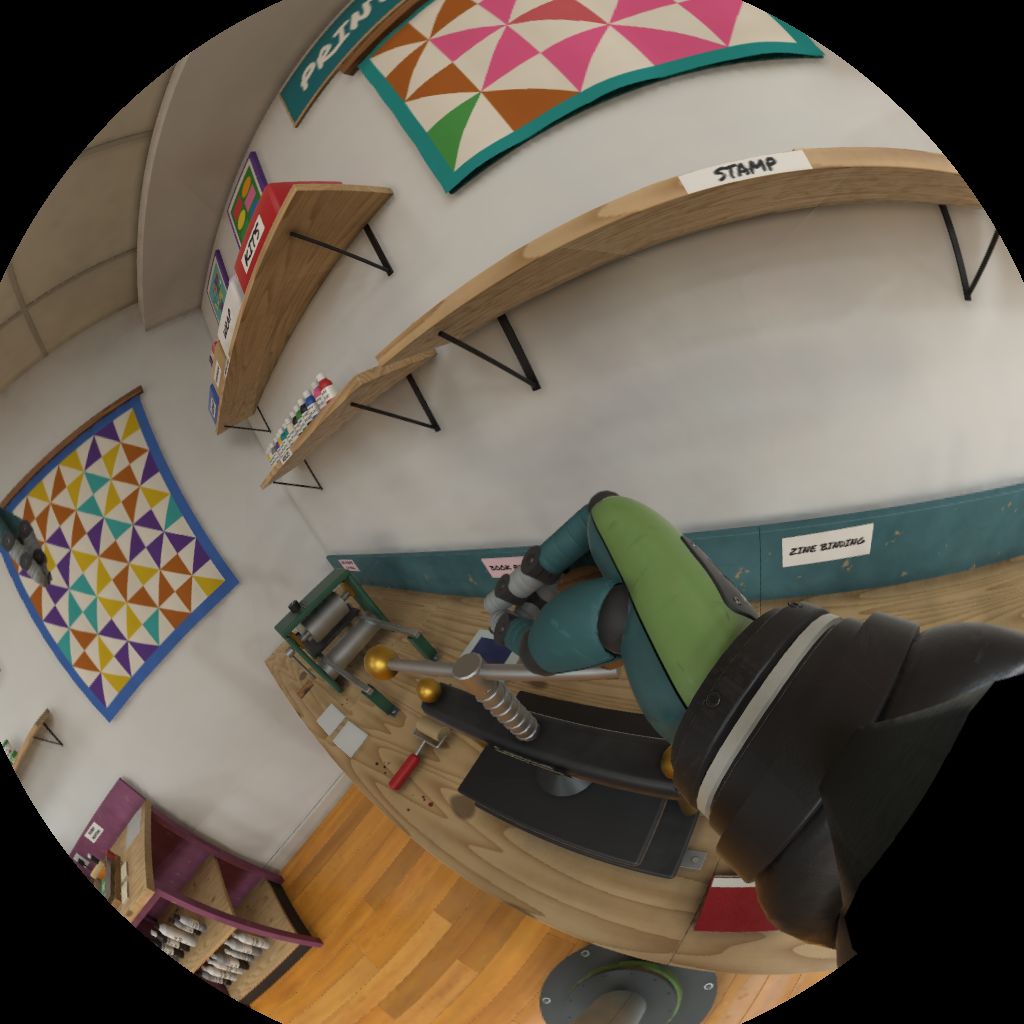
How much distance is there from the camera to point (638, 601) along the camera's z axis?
0.279 ft

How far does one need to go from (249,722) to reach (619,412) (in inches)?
75.70

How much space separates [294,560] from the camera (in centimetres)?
141.7

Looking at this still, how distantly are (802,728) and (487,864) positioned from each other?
0.551 meters

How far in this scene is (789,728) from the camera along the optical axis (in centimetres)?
3.4

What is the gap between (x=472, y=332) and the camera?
52.9 cm

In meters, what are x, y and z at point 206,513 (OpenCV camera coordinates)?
(-1.377, 0.007, 1.086)

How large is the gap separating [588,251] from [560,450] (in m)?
0.354

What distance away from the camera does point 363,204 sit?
389 millimetres

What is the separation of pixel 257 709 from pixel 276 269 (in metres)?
1.751

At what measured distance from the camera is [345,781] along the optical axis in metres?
1.319

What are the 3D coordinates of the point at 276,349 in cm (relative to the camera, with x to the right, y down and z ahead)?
(-72.0, -49.7, 77.5)

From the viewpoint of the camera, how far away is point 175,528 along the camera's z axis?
37.22 inches

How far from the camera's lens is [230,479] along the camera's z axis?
1.191m

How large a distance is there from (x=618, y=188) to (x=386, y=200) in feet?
1.399

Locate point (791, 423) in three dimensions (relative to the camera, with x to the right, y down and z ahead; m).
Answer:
(0.399, -0.126, 0.356)

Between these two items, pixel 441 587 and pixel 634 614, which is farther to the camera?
pixel 441 587

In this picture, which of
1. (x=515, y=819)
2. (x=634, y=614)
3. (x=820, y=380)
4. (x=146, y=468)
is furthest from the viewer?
(x=146, y=468)

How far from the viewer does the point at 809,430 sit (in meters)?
0.344

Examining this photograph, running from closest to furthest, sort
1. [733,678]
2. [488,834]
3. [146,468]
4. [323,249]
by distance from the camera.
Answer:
[733,678], [488,834], [323,249], [146,468]

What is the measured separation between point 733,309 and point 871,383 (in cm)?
23.4

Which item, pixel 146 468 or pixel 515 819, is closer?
pixel 515 819

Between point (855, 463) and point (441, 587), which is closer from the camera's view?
point (855, 463)
